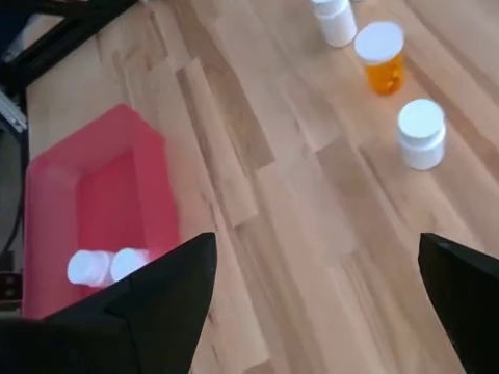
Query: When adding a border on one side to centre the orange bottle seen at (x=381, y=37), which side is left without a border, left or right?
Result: left
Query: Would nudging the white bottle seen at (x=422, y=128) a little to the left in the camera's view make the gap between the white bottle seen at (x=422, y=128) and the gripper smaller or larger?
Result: smaller
